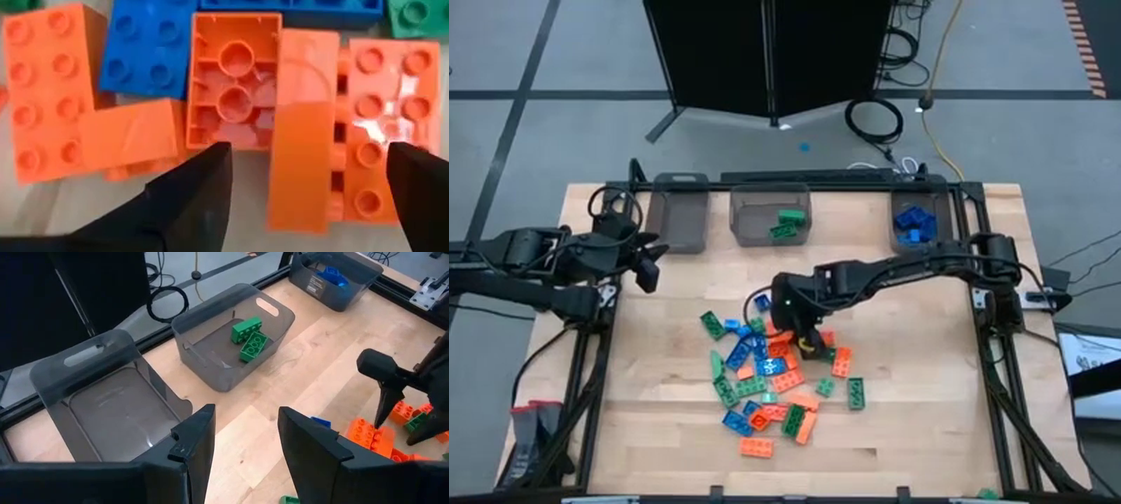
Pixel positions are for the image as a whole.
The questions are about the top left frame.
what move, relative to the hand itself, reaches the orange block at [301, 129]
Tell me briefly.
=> The orange block at [301, 129] is 0.3 cm to the left, 0.3 cm up and 1.3 cm forward.
